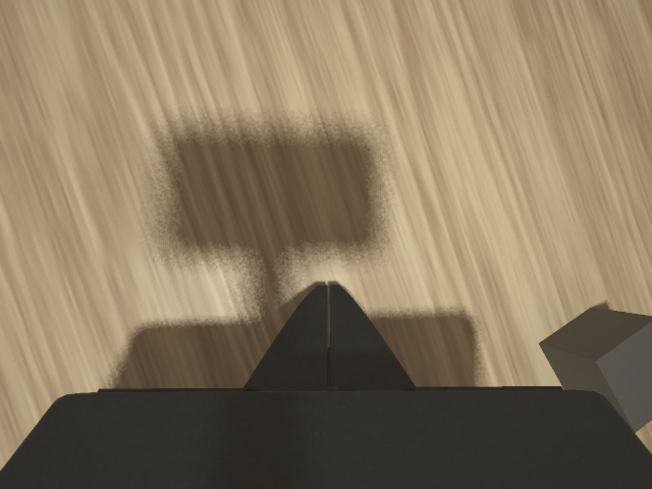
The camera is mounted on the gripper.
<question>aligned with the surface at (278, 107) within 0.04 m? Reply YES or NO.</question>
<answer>NO</answer>
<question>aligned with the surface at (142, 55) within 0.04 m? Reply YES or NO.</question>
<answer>NO</answer>
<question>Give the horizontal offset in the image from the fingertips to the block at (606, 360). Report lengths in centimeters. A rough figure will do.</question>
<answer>Maybe 10 cm right.</answer>
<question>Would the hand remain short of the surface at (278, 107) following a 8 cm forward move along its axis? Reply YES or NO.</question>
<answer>NO</answer>
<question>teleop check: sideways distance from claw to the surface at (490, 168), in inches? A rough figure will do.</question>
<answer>3 in right, approximately.</answer>
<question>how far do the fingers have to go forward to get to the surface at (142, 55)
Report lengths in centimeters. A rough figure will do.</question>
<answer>Approx. 4 cm.</answer>
